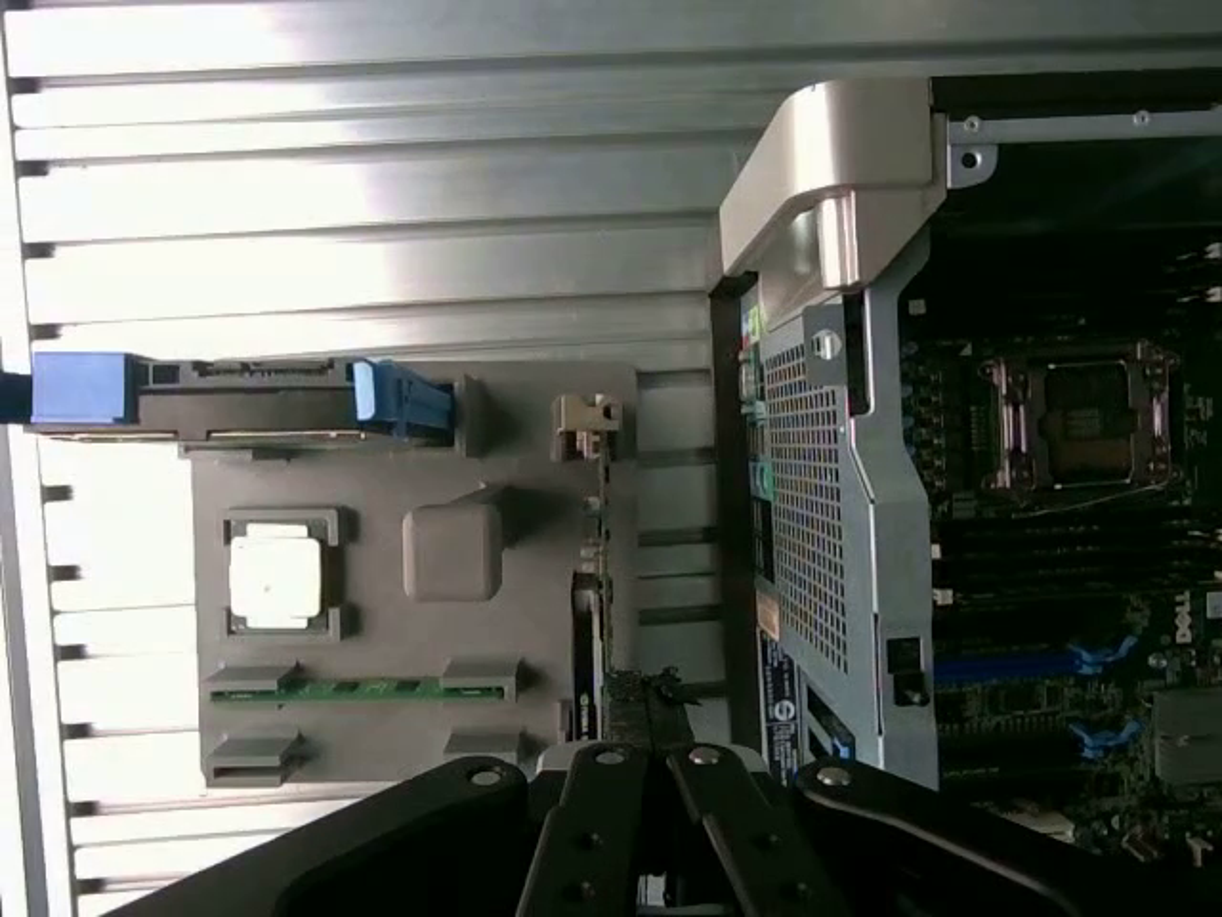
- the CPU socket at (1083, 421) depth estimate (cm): 36
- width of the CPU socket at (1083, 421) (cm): 9
